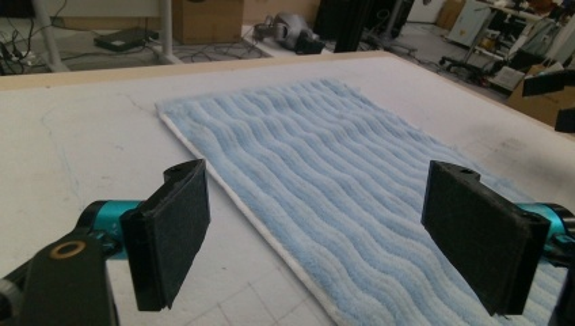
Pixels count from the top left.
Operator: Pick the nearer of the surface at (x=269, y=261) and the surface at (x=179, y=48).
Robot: the surface at (x=269, y=261)
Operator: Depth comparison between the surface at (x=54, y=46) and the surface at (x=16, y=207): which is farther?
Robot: the surface at (x=54, y=46)
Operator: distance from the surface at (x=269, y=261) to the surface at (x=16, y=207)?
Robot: 5.9 in
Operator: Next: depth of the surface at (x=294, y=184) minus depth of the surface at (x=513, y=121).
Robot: -9.0 in
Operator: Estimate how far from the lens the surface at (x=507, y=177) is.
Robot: 12.6 in
